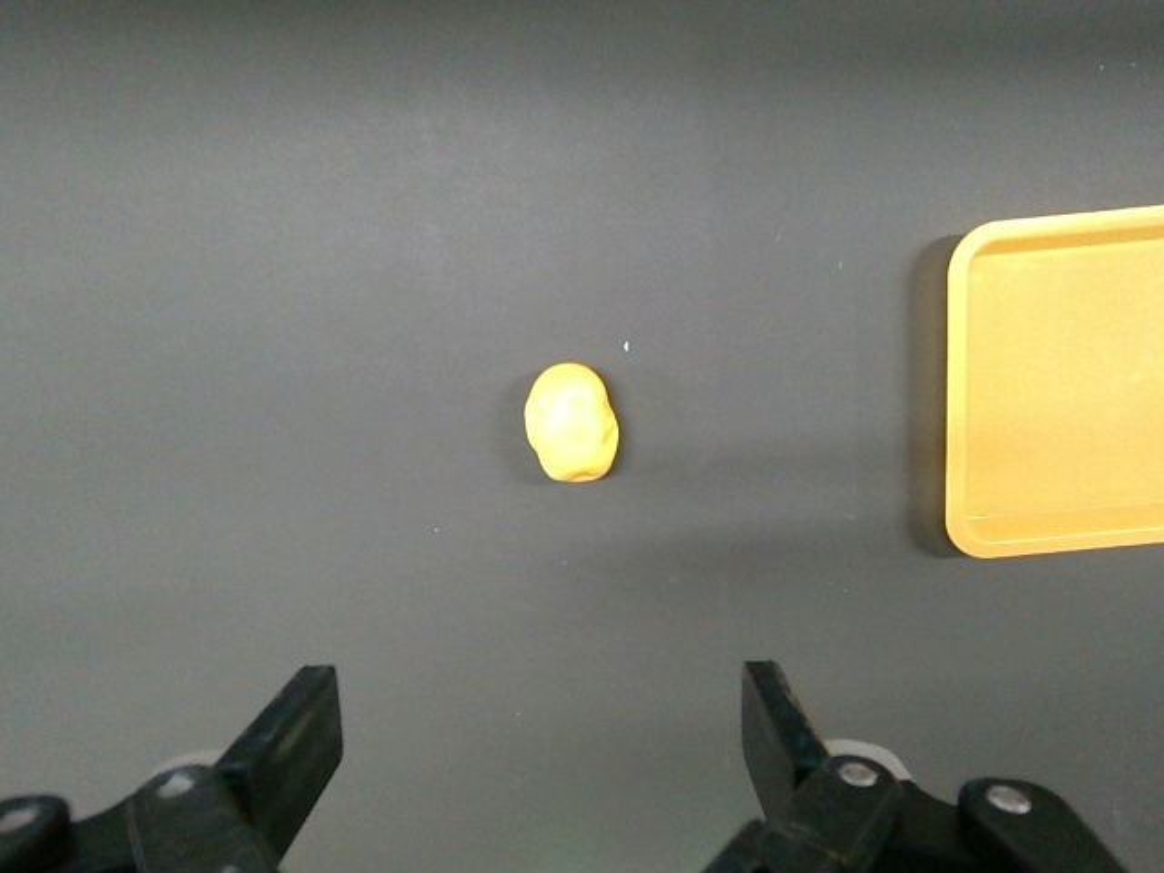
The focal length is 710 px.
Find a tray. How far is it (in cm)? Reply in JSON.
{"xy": [1057, 299], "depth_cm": 55.0}
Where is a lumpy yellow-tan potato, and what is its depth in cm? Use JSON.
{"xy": [571, 426], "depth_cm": 52.2}
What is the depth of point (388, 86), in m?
0.52
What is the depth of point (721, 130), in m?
0.53
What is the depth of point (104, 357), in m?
0.56
